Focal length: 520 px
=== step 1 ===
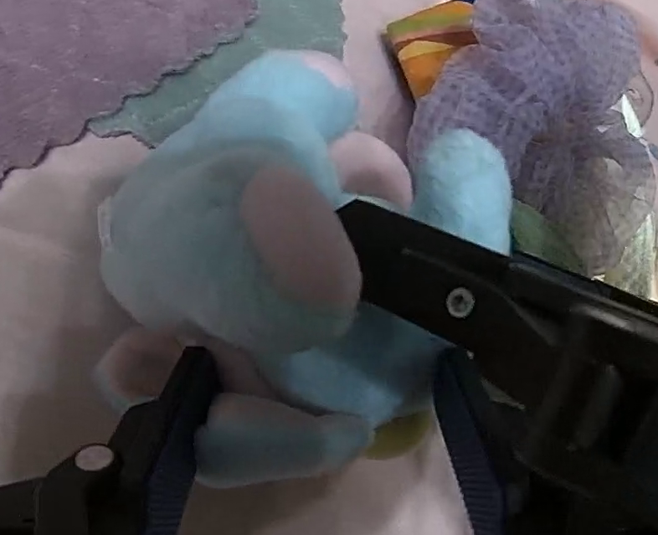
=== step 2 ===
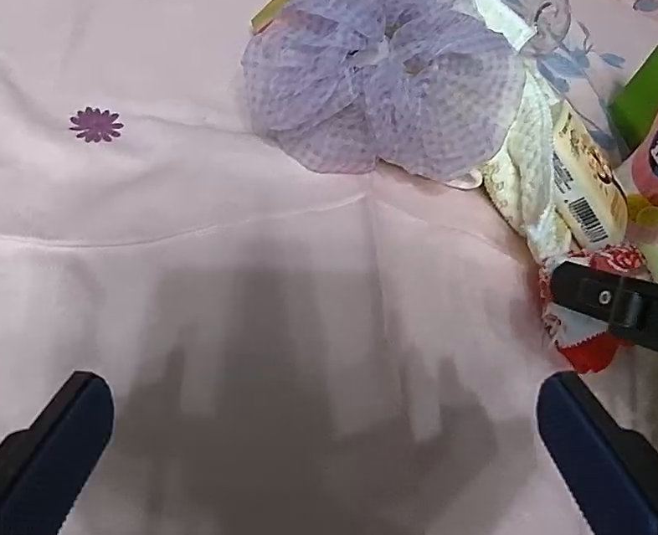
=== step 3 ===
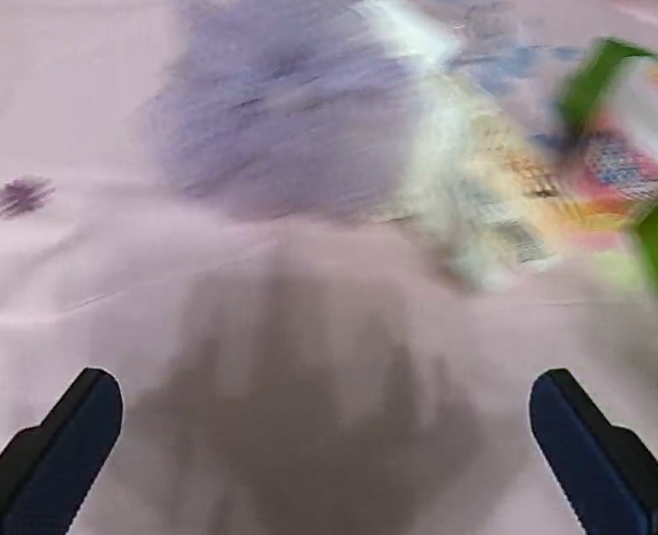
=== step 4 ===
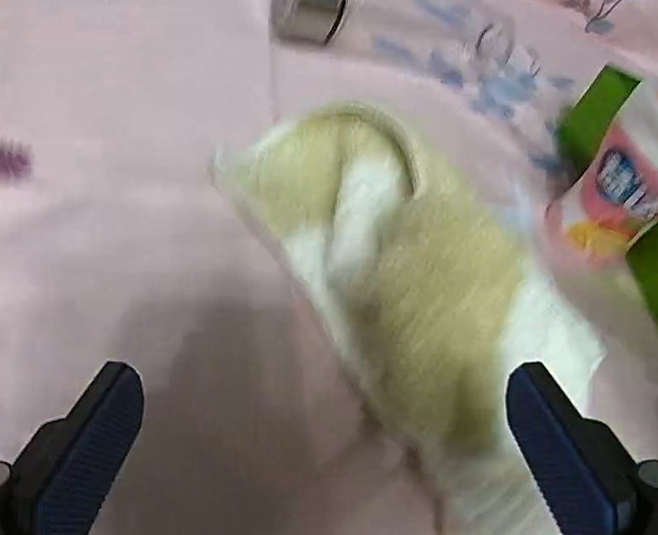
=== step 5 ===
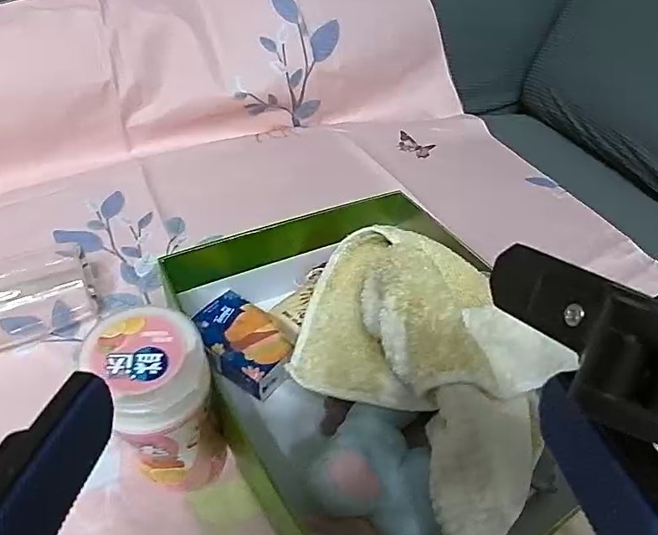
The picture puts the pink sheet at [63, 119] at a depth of 21.0 inches.
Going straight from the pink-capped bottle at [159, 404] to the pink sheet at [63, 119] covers 18.1 inches.
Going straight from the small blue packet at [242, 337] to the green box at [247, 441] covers 4.4 inches.
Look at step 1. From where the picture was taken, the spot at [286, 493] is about 5.2 inches away.
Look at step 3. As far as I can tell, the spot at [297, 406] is 7.5 inches from the camera.
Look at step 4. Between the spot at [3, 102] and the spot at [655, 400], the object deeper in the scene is the spot at [655, 400].
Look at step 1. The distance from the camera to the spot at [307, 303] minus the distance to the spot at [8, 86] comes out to -1.4 inches.
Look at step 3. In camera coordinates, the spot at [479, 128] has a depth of 9.4 inches.
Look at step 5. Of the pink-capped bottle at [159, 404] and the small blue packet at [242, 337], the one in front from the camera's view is the pink-capped bottle.
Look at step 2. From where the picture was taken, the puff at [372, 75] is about 7.6 inches away.
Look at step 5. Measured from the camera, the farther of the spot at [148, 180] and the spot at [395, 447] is the spot at [148, 180].
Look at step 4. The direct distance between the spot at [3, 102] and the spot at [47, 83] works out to 1.0 inches.
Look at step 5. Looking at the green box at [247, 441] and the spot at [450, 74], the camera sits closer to the green box at [247, 441].
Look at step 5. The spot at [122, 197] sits 19.5 inches from the camera.
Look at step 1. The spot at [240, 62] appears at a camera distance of 6.8 inches.
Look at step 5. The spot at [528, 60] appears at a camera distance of 32.2 inches.
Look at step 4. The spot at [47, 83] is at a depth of 8.4 inches.
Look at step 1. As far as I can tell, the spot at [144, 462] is 3.0 inches from the camera.
